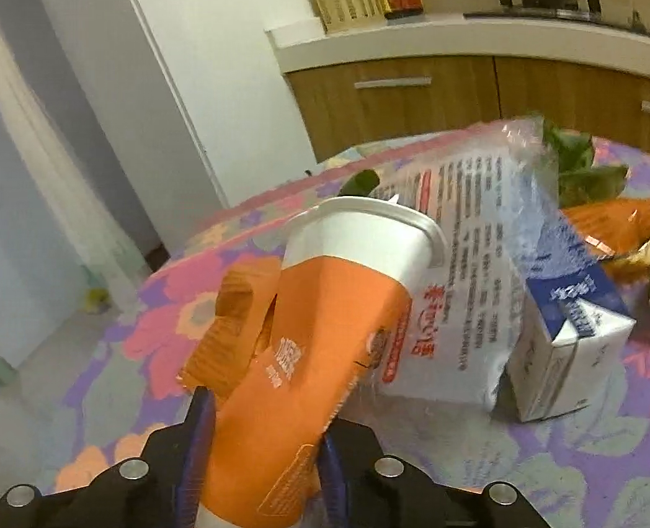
What depth does the camera see pixel (x=335, y=19) at, in m? Return JSON. -> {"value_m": 0.698}
Depth reading at pixel (x=234, y=298), in m? Return JSON. -> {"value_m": 0.202}
how much further is pixel (x=110, y=455) than pixel (x=378, y=321) from the cam
Measure in m. Return JSON. -> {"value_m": 0.073}
Is pixel (x=189, y=344) farther from the camera than pixel (x=41, y=389)? Return JSON. -> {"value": false}
depth of pixel (x=21, y=291)
Measure in m. Return JSON. -> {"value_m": 1.417}
